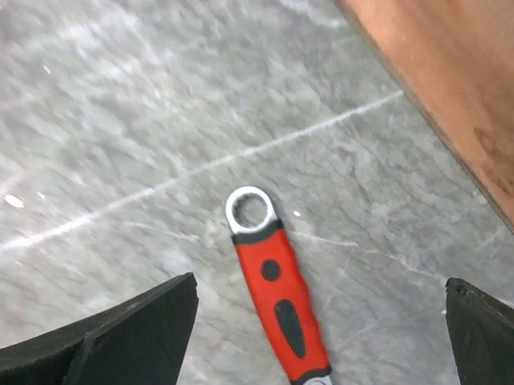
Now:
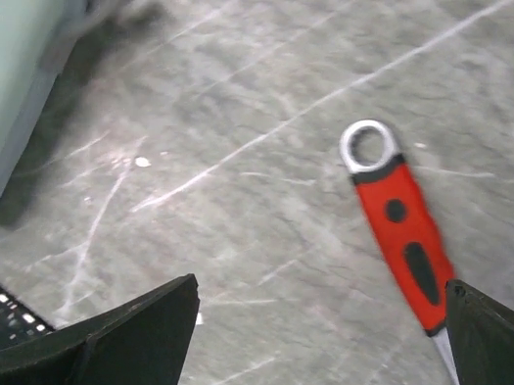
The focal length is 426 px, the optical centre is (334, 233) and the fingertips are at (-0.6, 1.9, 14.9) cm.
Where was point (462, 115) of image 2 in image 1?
[334, 191]
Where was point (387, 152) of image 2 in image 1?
[267, 217]
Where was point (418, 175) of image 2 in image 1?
[293, 240]
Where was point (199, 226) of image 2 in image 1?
[71, 271]
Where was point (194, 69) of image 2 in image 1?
[86, 118]
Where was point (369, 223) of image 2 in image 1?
[246, 280]
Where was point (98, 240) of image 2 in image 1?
out of view
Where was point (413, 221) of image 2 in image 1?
[286, 281]
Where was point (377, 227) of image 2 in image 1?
[253, 284]
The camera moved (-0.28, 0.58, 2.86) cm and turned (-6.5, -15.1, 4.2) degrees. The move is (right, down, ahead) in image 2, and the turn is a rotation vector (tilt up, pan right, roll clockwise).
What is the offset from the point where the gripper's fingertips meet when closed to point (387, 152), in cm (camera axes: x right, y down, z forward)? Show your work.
In image 1: (267, 217)
Lens distortion: small
With the camera's turn undone = (267, 217) rotated by (6.5, 15.1, -4.2) degrees = (377, 169)
Disparity in y = 169 - 152 = 17 px
Pixels from centre = 169 - 233 = -64 px
Depth = (focal length · move down - pixels from centre · move ahead) / disparity = (426 · 0.58 - (-64) · 2.86) / 17 = (247.08 - (-183.04)) / 17 = 430.12 / 17 = 25.3 cm
Right of the camera = (x - centre x) · depth / focal length = (387 - 334) · 25.3 / 426 = 3.1 cm
Down from the camera = (y - centre y) · depth / focal length = (152 - 233) · 25.3 / 426 = -4.8 cm
From the fingertips = (right, down, depth) - fingertips = (3.1, -4.8, 25.3) - (-0.6, 1.9, 14.9) = (3.7, -6.7, 10.4) cm
Would closing now pinch that exact spot? no
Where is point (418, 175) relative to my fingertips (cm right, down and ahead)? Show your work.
In image 1: (293, 240)
Lens distortion: small
With the camera's turn undone = (293, 240) rotated by (6.5, 15.1, -4.2) degrees = (405, 190)
Disparity in y = 190 - 175 = 15 px
Pixels from centre = 190 - 233 = -43 px
Depth = (focal length · move down - pixels from centre · move ahead) / disparity = (426 · 0.58 - (-43) · 2.86) / 15 = (247.08 - (-122.98)) / 15 = 370.06 / 15 = 24.7 cm
Right of the camera = (x - centre x) · depth / focal length = (418 - 334) · 24.7 / 426 = 4.9 cm
Down from the camera = (y - centre y) · depth / focal length = (175 - 233) · 24.7 / 426 = -3.4 cm
From the fingertips = (right, down, depth) - fingertips = (4.9, -3.4, 24.7) - (-0.6, 1.9, 14.9) = (5.5, -5.3, 9.8) cm
Would closing now pinch that exact spot? no
